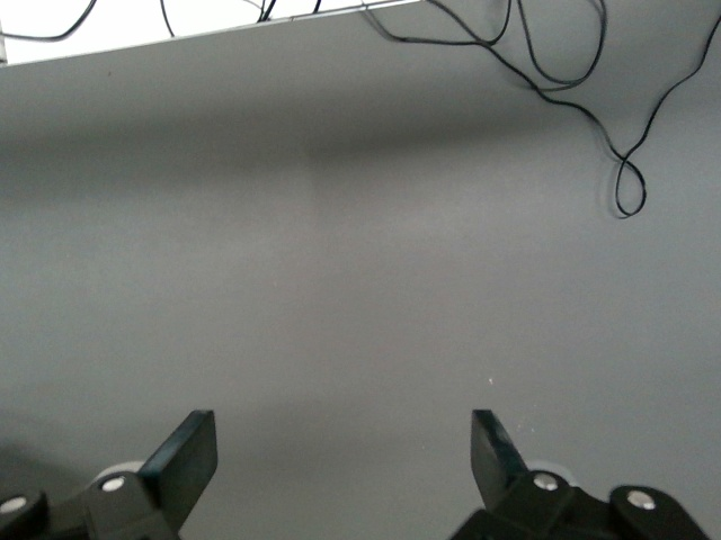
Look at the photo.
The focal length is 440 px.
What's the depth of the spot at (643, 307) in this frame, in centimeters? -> The distance from the camera to the spot at (643, 307) is 56.1 centimeters.
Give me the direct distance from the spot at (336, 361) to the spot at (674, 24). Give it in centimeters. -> The spot at (336, 361) and the spot at (674, 24) sit about 61.6 centimeters from each other.
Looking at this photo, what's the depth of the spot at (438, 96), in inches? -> In camera coordinates, the spot at (438, 96) has a depth of 22.3 inches.
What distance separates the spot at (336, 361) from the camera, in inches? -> From where the picture was taken, the spot at (336, 361) is about 22.7 inches away.
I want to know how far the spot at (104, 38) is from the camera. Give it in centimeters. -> Looking through the camera, the spot at (104, 38) is about 59.0 centimeters away.
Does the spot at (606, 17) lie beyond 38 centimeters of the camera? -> yes
